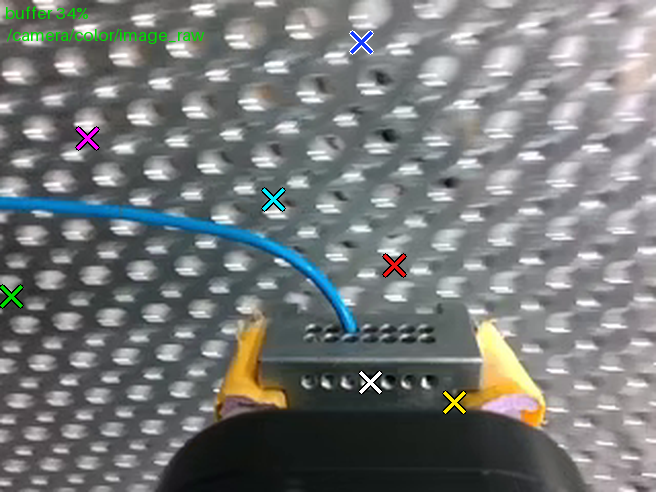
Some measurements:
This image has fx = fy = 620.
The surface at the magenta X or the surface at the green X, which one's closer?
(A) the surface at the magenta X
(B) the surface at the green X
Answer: A
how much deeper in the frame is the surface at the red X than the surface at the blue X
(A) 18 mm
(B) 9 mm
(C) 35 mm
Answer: C
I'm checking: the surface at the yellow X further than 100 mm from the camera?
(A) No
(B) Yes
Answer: B
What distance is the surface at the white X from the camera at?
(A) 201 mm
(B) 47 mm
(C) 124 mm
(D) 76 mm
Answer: C
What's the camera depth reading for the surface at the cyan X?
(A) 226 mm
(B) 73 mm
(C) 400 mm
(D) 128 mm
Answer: A
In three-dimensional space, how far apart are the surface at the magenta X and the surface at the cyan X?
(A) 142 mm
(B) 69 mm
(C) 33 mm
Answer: B
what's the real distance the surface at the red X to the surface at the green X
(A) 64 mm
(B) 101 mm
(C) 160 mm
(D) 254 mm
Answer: C
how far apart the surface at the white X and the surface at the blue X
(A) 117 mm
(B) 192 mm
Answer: A
